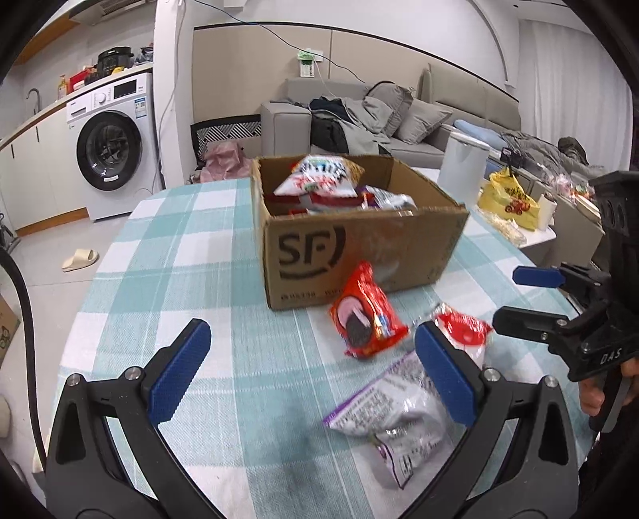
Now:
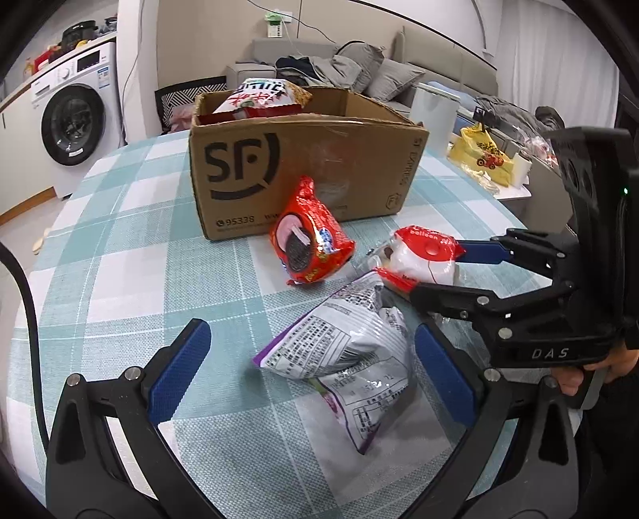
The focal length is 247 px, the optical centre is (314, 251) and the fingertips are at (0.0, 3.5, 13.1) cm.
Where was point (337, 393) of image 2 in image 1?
[388, 445]
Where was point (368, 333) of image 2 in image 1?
[418, 404]
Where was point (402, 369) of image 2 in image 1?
[439, 428]
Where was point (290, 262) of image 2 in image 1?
[350, 338]
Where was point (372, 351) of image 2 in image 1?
[420, 416]
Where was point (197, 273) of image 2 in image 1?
[263, 341]
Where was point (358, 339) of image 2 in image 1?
[411, 409]
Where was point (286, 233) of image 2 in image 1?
[347, 313]
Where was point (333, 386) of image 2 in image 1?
[386, 440]
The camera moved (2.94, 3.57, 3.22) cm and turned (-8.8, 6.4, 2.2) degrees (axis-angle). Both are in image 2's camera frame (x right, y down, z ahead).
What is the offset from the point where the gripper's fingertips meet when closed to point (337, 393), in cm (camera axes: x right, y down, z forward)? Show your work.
Match in image 1: (388, 445)
Lens distortion: too large to triangulate
Depth ≈ 12.1 cm
Right of the camera ≈ 1.3 cm
Down from the camera ≈ 7.9 cm
Offset = (right, down, depth) − fingertips = (1.3, 7.9, 12.1) − (0.0, 3.5, 13.1) = (1.3, 4.4, -1.0) cm
If I closed now, would that point be between the fingertips? no
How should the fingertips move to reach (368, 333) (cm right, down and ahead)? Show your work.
Match in image 1: (418, 404)
Lens distortion: too large to triangulate
Depth ≈ 12.7 cm
Right of the camera ≈ 2.9 cm
Down from the camera ≈ 4.5 cm
Offset = (right, down, depth) − fingertips = (2.9, 4.5, 12.7) − (0.0, 3.5, 13.1) = (2.9, 1.0, -0.4) cm
If I closed now, would that point be between the fingertips? maybe
